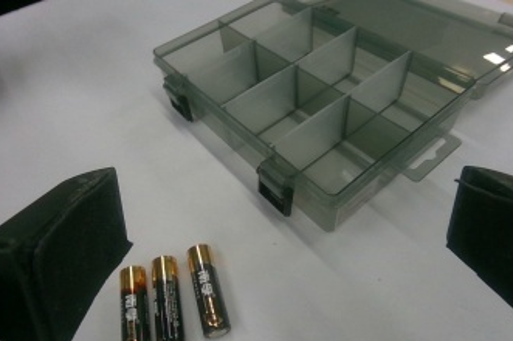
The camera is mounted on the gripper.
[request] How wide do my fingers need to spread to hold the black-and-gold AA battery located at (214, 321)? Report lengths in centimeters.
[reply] Approximately 1.3 centimeters.
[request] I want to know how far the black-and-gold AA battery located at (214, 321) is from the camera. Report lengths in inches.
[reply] Approximately 6.6 inches.
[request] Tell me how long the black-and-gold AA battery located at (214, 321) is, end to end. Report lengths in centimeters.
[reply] Approximately 5.0 centimeters.
